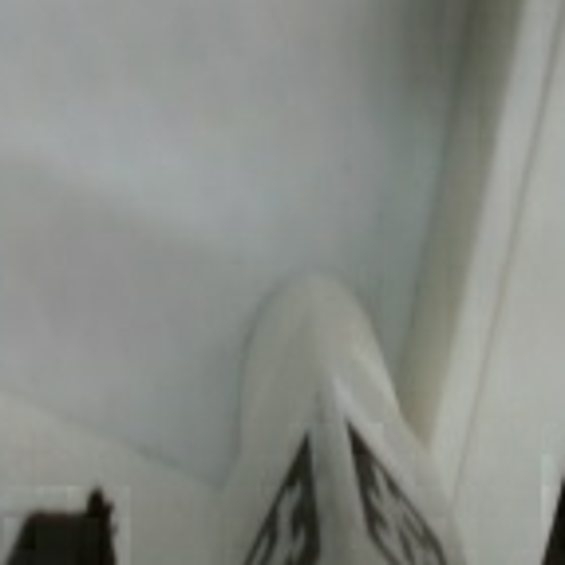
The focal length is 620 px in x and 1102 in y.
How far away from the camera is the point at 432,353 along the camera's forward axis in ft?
0.423

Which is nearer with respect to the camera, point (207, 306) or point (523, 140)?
point (523, 140)

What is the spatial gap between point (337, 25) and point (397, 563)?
74mm

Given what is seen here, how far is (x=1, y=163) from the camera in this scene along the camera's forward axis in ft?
0.450

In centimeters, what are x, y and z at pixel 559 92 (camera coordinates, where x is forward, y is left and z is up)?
(11.2, -5.1, 2.0)

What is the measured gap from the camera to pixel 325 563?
0.255ft

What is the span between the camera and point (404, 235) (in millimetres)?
142

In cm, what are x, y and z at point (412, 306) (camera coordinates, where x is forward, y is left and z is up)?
(14.5, -3.1, -0.3)

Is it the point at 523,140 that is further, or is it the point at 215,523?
the point at 215,523

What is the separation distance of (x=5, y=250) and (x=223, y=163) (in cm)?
4.8

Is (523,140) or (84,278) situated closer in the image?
(523,140)

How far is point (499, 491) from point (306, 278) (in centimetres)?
4.9

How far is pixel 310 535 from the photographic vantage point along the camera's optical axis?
84 mm

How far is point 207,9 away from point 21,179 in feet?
0.147

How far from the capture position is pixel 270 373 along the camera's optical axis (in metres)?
0.126

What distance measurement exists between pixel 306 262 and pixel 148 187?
0.036 metres

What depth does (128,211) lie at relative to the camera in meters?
0.140

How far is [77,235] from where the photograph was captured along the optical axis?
14.0cm

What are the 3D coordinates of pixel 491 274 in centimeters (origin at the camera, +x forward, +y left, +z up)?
(11.8, -4.0, 0.1)

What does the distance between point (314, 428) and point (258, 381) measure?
1.47 inches

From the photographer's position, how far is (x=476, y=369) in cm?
12.1
